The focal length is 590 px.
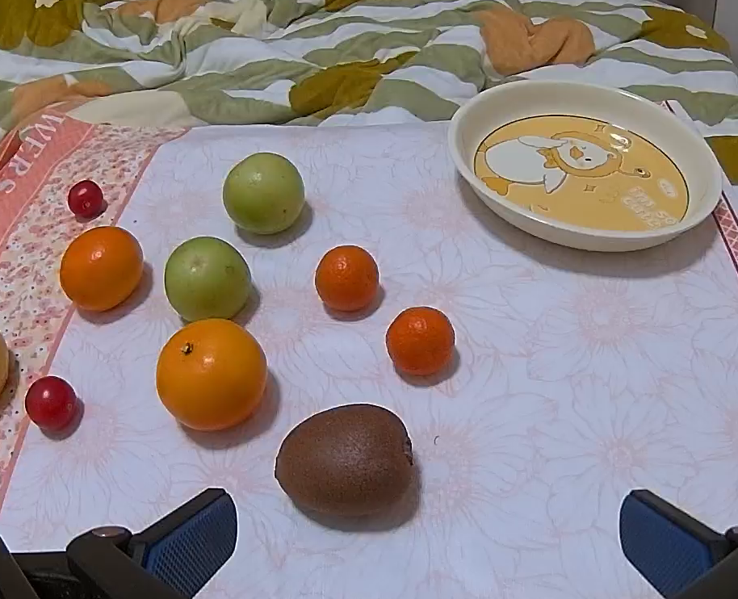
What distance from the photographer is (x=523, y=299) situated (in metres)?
0.354

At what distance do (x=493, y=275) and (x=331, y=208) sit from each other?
0.126 meters

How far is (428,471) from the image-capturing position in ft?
0.934

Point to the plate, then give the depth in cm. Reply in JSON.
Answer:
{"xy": [585, 236], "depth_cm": 33.8}

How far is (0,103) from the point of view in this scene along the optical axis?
941 millimetres

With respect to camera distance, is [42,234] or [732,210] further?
[42,234]

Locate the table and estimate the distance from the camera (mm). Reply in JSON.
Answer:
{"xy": [577, 373], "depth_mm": 314}

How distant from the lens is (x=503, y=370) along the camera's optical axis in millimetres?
321

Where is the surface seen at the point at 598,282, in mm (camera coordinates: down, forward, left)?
(-12, 358, -142)

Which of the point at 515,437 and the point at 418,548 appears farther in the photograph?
the point at 515,437

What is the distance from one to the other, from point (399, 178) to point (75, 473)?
297 mm

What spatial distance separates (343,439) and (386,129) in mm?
308

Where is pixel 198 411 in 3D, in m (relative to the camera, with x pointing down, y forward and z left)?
(0.053, 0.284, 0.084)

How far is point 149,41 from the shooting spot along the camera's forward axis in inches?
41.10

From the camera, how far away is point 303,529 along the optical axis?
26.9 cm

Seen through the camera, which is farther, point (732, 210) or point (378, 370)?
point (732, 210)

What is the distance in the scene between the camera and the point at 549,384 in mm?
312

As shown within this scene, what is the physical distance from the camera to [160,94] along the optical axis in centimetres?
86.4

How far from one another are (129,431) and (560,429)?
0.234 m
